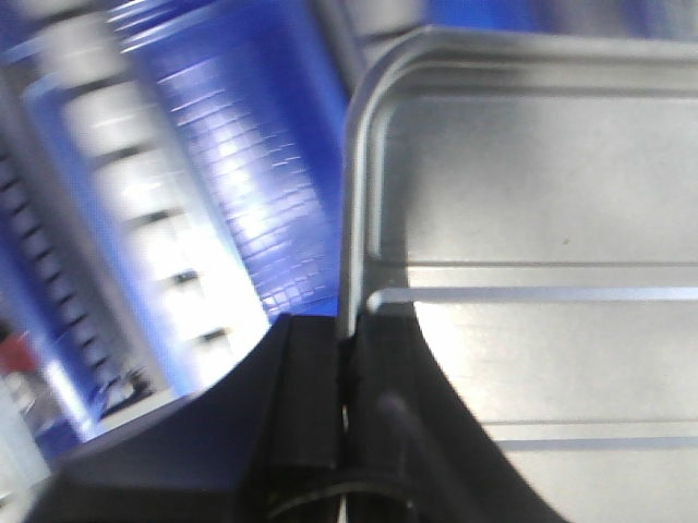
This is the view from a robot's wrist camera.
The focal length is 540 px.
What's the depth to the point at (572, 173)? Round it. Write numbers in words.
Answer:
Five inches
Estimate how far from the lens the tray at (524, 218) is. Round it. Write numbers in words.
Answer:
Five inches
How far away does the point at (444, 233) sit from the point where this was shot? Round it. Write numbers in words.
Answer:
Five inches
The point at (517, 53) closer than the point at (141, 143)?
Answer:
Yes
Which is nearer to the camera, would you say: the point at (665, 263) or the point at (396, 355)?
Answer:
The point at (396, 355)
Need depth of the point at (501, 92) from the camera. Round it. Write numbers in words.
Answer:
Five inches
